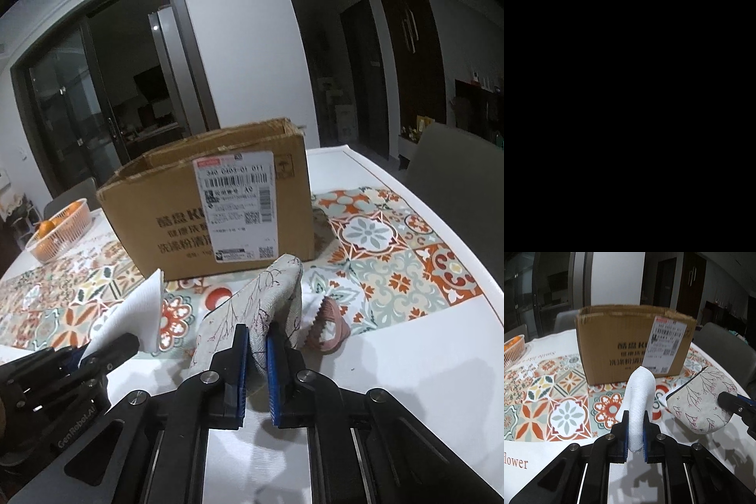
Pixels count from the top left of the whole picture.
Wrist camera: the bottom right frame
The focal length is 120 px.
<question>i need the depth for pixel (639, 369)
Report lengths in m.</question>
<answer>0.144 metres</answer>
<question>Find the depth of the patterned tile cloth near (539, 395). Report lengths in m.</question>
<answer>0.222 metres</answer>
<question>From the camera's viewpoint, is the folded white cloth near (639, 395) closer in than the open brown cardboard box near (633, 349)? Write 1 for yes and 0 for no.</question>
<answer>1</answer>
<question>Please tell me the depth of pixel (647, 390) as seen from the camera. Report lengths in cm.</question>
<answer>12.0 centimetres</answer>
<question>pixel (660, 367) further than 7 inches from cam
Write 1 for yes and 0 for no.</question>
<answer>1</answer>
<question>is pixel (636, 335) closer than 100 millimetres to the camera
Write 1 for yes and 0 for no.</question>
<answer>0</answer>
